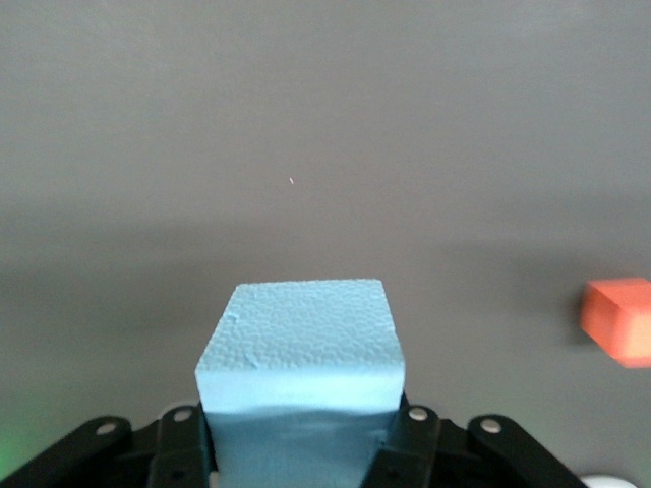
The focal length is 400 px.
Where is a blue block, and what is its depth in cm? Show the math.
Pixel: (299, 373)
Edge pixels: (197, 383), (403, 383)
Size in pixels = 403 - 197 = 206 px
Actual size ≈ 5.7 cm
Depth = focal length · actual size / size in pixels = 400 · 5.7 / 206 = 11.1 cm
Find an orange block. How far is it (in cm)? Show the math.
Pixel: (615, 317)
Edge pixels: (615, 280), (615, 359)
Size in pixels = 359 - 280 = 79 px
Actual size ≈ 8.6 cm
Depth = focal length · actual size / size in pixels = 400 · 8.6 / 79 = 43.5 cm
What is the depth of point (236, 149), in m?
0.399
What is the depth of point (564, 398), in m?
0.491
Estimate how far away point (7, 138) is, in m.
0.404
